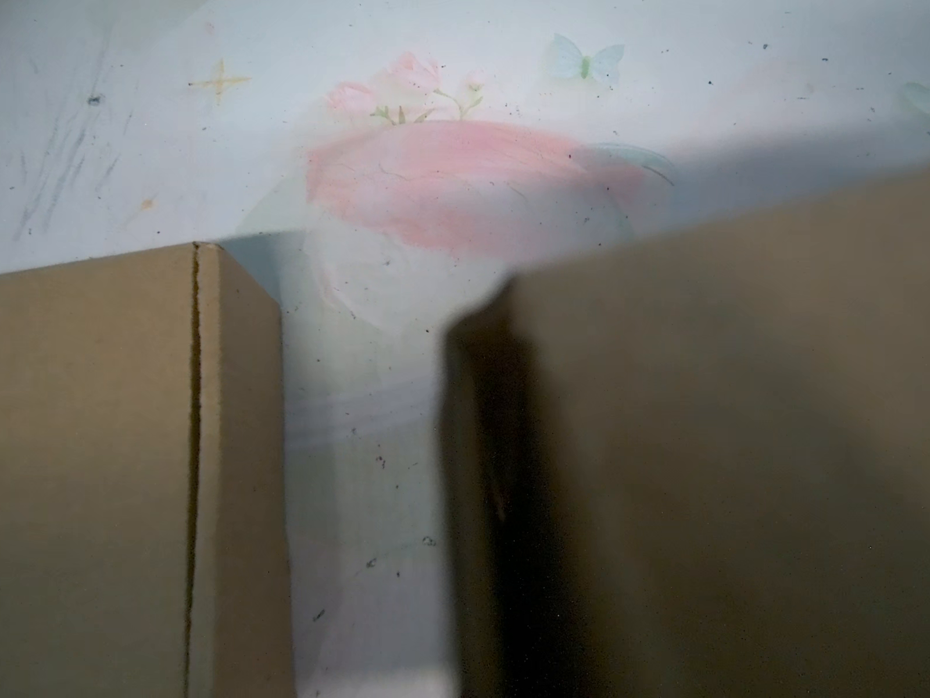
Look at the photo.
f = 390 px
Aligning the TCP with the brown box at pixel [130, 544] requires a shift to the left.
Depth-wise, along the approach, the brown box at pixel [130, 544] lies in front of the fingers by 15 mm.
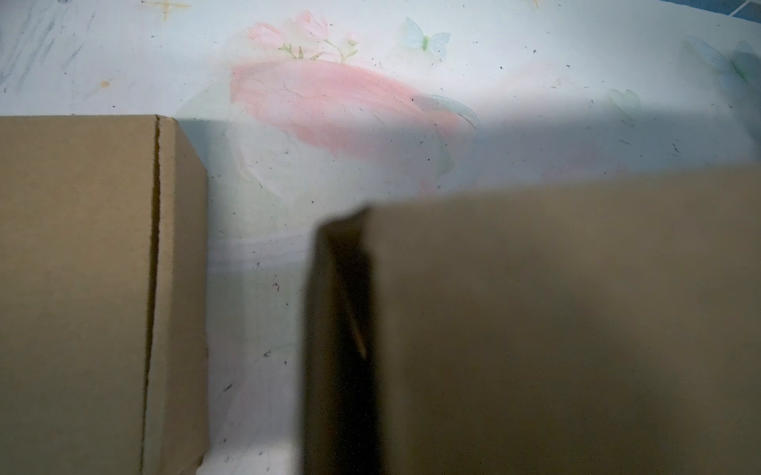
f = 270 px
Aligning the TCP with the box at pixel [104, 180] requires a shift to the left.
Depth-wise, along the approach, the box at pixel [104, 180] lies in front of the fingers by 53 mm.
